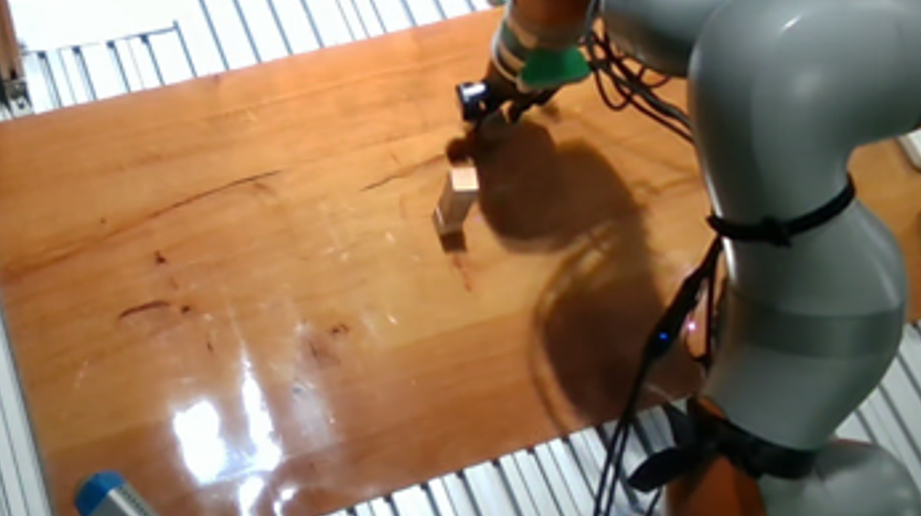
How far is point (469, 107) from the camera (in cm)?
149.5
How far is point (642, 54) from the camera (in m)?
1.060
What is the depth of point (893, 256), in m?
0.912
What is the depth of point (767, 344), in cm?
93.8
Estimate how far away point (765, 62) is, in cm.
84.1
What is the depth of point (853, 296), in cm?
90.2
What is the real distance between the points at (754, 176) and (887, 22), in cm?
13.8
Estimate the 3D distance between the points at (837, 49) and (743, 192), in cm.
12.1
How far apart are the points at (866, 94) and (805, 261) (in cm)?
13.1
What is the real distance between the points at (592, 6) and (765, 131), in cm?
40.7
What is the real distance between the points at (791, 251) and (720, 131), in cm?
10.8
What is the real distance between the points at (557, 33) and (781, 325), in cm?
47.9
